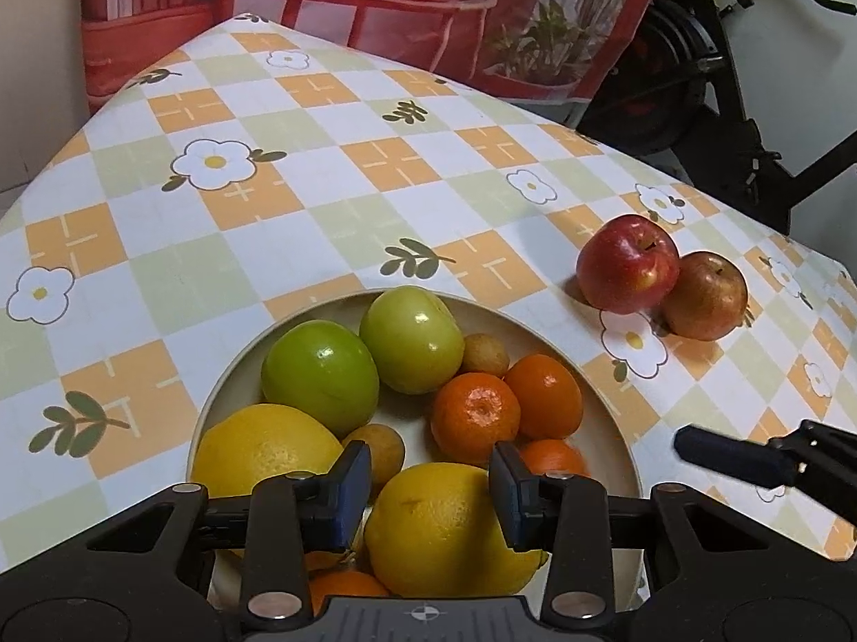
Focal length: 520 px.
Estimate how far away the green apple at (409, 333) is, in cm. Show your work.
Actual size ~ 4.6 cm
Endpoints: (388, 290), (437, 388)
Size in the image = sqrt((437 - 388)**2 + (388 - 290)**2) = 110 px
Depth = focal length * actual size / size in the image = 520 * 4.6 / 110 = 21.7 cm
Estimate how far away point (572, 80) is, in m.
1.165
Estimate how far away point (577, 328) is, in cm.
31.0
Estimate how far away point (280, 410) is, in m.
0.167
